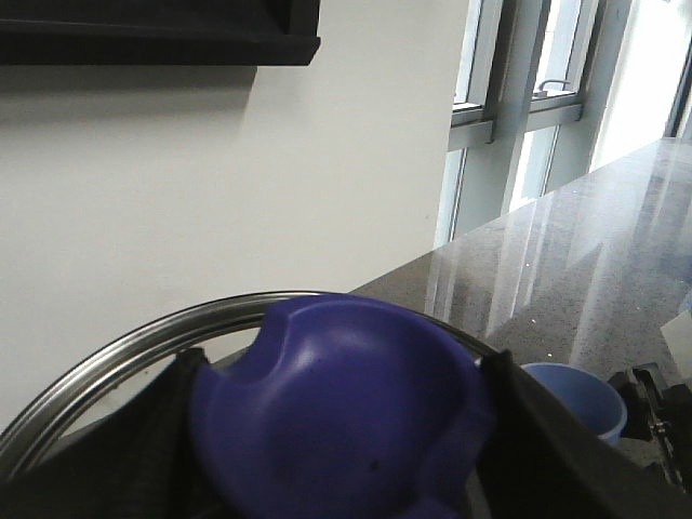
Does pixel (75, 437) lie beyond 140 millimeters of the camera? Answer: No.
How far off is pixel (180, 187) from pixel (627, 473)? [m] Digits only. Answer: 0.432
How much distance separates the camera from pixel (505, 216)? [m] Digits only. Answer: 1.059
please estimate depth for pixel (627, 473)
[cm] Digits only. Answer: 7.8
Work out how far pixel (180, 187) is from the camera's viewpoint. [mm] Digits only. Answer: 461
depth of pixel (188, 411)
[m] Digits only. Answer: 0.099
